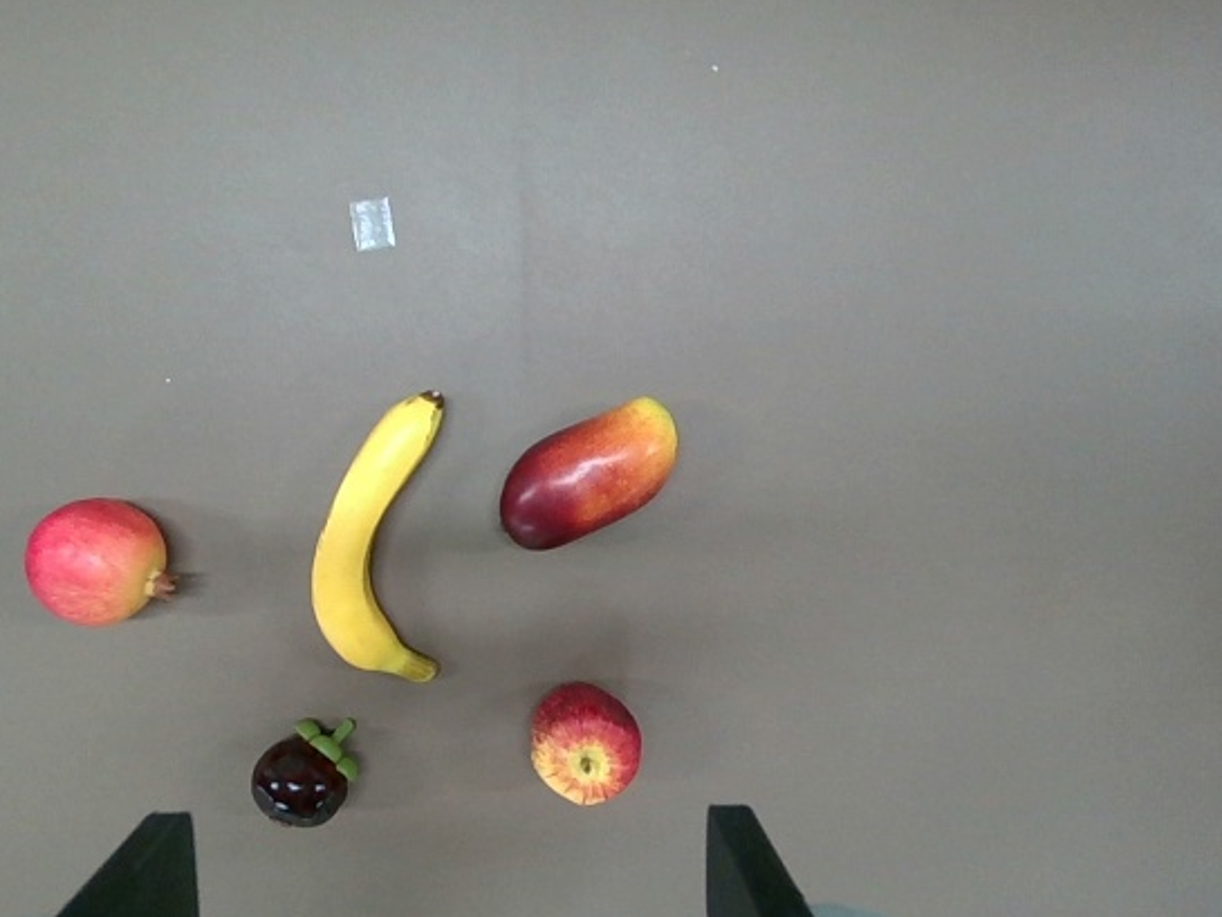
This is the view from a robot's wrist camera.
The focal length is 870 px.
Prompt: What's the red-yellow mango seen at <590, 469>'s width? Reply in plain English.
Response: Around 6.3cm, I'd say.

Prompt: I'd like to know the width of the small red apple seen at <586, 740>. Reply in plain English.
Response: I'd estimate 7.5cm.

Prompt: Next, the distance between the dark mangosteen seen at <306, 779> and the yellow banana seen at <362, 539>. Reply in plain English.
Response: Around 15.6cm.

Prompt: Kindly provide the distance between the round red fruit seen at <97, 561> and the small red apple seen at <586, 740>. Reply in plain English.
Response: About 31.1cm.

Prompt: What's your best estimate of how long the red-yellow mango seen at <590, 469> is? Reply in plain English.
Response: 11.7cm, roughly.

